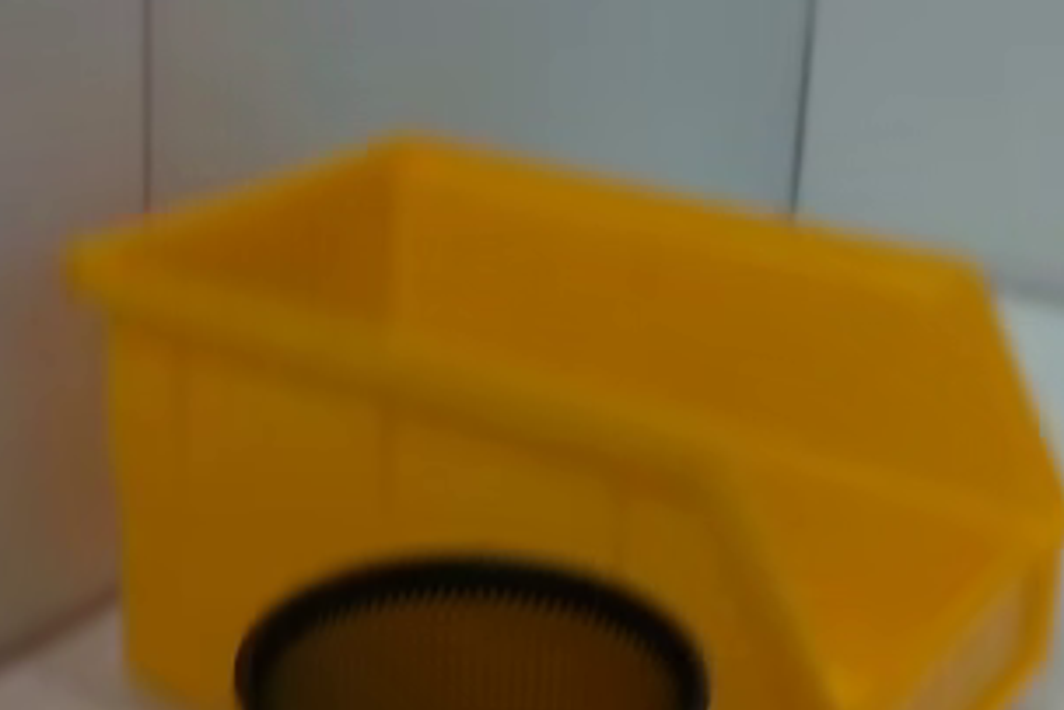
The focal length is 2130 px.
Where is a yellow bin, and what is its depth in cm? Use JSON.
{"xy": [407, 348], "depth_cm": 47.2}
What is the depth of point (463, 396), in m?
0.462
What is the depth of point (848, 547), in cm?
55.9
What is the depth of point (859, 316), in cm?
55.3
